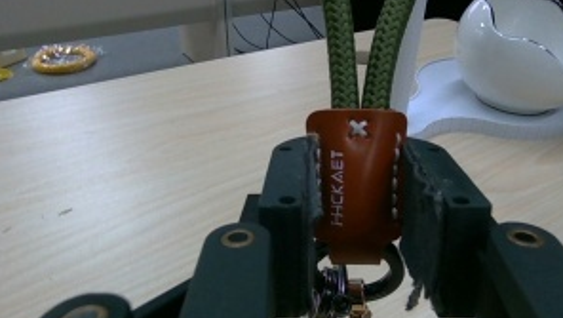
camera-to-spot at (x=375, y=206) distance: 9.5 cm.
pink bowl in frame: No.
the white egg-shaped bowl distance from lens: 31.1 cm.
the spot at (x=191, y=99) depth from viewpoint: 42.4 cm.
